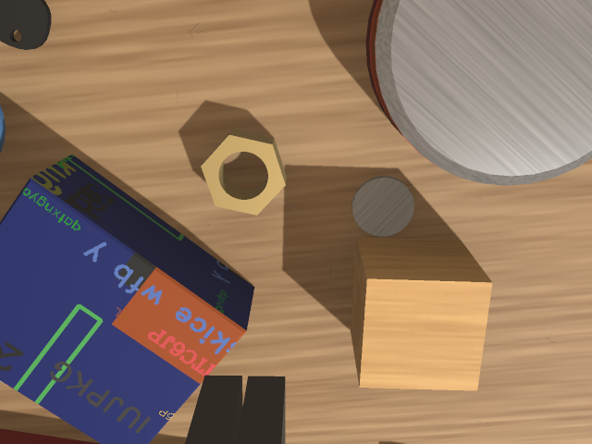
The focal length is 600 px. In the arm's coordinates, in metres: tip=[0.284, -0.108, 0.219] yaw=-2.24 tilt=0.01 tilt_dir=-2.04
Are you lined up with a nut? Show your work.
Nut: at (236, 194)
Going straight down, the gripper lands at: (275, 208)
Error right in the image ≈ -0.013 m
Error up in the image ≈ 0.008 m
Image right, in the arm's axes = (cos(yaw), sin(yaw)) = (cos(-2.24), sin(-2.24)) = (-0.620, -0.784)
Image up, in the arm's axes = (-sin(yaw), cos(yaw)) = (0.784, -0.620)
Move = error right · image right + error up · image up = -0.013 · (-0.620, -0.784) + 0.008 · (0.784, -0.620) = (0.014, 0.005) m
Goal = tip + move = (0.284, -0.108) + (0.014, 0.005) = (0.298, -0.103) m
Length of the move = √(0.014² + 0.005²) = 0.015 m
Lined up (within 0.02 m)? 0.015 < 0.02, so yes
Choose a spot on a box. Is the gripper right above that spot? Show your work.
Box: at (108, 306)
Going straight down, the gripper lands at: (275, 208)
Error right in the image ≈ -0.052 m
Error up in the image ≈ -0.022 m
Image right, in the arm's axes = (cos(yaw), sin(yaw)) = (cos(-2.24), sin(-2.24)) = (-0.620, -0.784)
Image up, in the arm's axes = (-sin(yaw), cos(yaw)) = (0.784, -0.620)
Move = error right · image right + error up · image up = -0.052 · (-0.620, -0.784) + (-0.022) · (0.784, -0.620) = (0.015, 0.054) m
Goal = tip + move = (0.284, -0.108) + (0.015, 0.054) = (0.299, -0.054) m
Length of the move = √(0.015² + 0.054²) = 0.056 m
Lined up (within 0.02 m)? 0.056 ≥ 0.02, so no
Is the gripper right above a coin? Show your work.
Coin: at (383, 206)
Going straight down, the gripper lands at: (275, 208)
Error right in the image ≈ 0.040 m
Error up in the image ≈ 0.001 m
Image right, in the arm's axes = (cos(yaw), sin(yaw)) = (cos(-2.24), sin(-2.24)) = (-0.620, -0.784)
Image up, in the arm's axes = (-sin(yaw), cos(yaw)) = (0.784, -0.620)
Move = error right · image right + error up · image up = 0.040 · (-0.620, -0.784) + 0.001 · (0.784, -0.620) = (-0.024, -0.032) m
Goal = tip + move = (0.284, -0.108) + (-0.024, -0.032) = (0.260, -0.140) m
Length of the move = √((-0.024)² + (-0.032)²) = 0.040 m
Lined up (within 0.02 m)? 0.040 ≥ 0.02, so no
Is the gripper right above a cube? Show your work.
Cube: at (418, 314)
Going straight down, the gripper lands at: (275, 208)
Error right in the image ≈ 0.048 m
Error up in the image ≈ -0.023 m
Image right, in the arm's axes = (cos(yaw), sin(yaw)) = (cos(-2.24), sin(-2.24)) = (-0.620, -0.784)
Image up, in the arm's axes = (-sin(yaw), cos(yaw)) = (0.784, -0.620)
Move = error right · image right + error up · image up = 0.048 · (-0.620, -0.784) + (-0.023) · (0.784, -0.620) = (-0.048, -0.023) m
Goal = tip + move = (0.284, -0.108) + (-0.048, -0.023) = (0.236, -0.131) m
Length of the move = √((-0.048)² + (-0.023)²) = 0.053 m
Lined up (within 0.02 m)? 0.053 ≥ 0.02, so no
